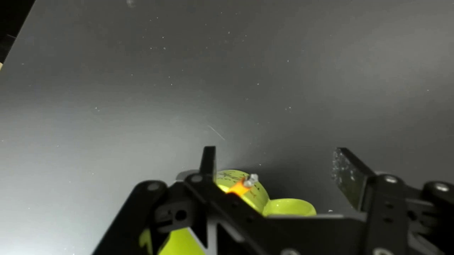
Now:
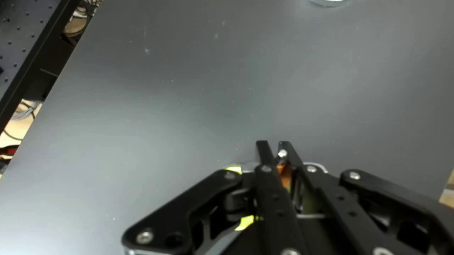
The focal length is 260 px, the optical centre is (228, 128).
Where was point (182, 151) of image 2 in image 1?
[174, 162]
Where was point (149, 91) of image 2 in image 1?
[130, 66]
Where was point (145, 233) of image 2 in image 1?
on the gripper
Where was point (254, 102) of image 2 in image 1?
[296, 86]
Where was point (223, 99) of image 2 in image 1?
[242, 81]
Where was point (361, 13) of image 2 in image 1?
out of view
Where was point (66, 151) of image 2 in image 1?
[19, 151]
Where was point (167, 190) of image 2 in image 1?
hidden
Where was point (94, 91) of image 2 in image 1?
[57, 65]
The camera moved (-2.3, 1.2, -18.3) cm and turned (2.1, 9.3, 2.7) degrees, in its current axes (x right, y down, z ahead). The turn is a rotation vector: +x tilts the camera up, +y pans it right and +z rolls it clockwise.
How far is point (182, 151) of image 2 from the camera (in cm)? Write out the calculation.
Same point in image 1: (174, 162)
Lens distortion: small
Corrected for the turn = (174, 162) rotated by (-2.1, -9.3, -2.7) degrees = (130, 177)
Parallax in x = 130 − 182 = -52 px
Pixels from centre = 130 − 228 = -98 px
Depth = (focal length × move right − pixels from centre × move ahead) ÷ parallax = (260 × (-2.3) − (-98) × (-18.3)) ÷ (-52) = (-598 − 1793.4) ÷ (-52) = -2391.4 ÷ (-52) = 46.0 cm
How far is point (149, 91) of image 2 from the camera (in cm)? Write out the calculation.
Same point in image 1: (130, 66)
Lens distortion: small
Corrected for the turn = (130, 66) rotated by (-2.1, -9.3, -2.7) degrees = (76, 77)
Parallax in x = 76 − 149 = -73 px
Pixels from centre = 76 − 228 = -152 px
Depth = (focal length × move right − pixels from centre × move ahead) ÷ parallax = (260 × (-2.3) − (-152) × (-18.3)) ÷ (-73) = (-598 − 2781.6) ÷ (-73) = -3379.6 ÷ (-73) = 46.3 cm
